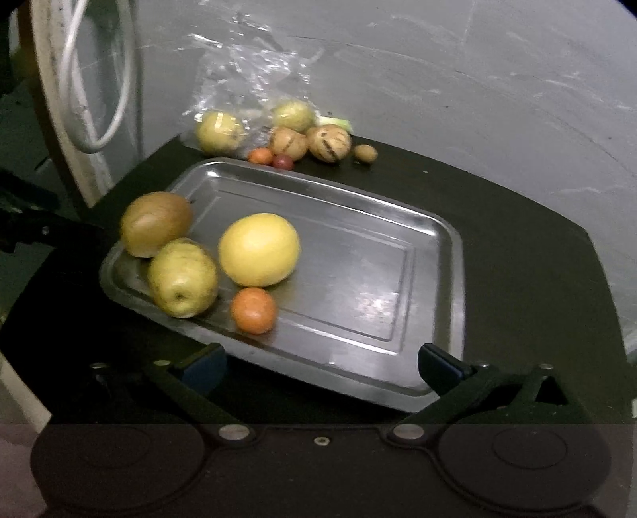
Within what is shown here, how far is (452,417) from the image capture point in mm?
61

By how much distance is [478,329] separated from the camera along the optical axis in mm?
239

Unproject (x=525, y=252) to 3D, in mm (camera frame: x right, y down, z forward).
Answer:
(262, -29, 310)

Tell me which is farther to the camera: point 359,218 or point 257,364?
point 359,218

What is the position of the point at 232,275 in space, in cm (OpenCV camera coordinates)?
(-6.7, 0.1, 22.0)

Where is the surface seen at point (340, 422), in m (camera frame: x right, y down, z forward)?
(0.014, 0.101, 0.184)

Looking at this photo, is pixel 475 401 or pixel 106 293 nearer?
pixel 475 401

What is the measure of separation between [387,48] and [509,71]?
170mm

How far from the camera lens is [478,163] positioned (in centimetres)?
39.3

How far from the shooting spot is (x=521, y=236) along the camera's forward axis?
0.327 metres

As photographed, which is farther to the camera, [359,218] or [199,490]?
[359,218]

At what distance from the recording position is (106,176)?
51.0cm

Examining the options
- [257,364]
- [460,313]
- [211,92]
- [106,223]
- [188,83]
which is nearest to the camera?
[257,364]

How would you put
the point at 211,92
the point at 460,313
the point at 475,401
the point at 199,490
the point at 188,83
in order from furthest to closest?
the point at 188,83 → the point at 211,92 → the point at 460,313 → the point at 475,401 → the point at 199,490

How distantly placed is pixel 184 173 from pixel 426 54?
0.348 meters

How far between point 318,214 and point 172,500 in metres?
0.286

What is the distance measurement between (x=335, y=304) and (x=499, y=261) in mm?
204

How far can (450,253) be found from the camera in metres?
0.268

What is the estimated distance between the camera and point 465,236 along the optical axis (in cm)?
31.0

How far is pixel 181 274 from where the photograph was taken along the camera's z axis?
189mm

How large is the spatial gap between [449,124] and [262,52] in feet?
0.915

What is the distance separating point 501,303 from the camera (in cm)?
25.9

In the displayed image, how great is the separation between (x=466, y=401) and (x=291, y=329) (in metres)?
0.167
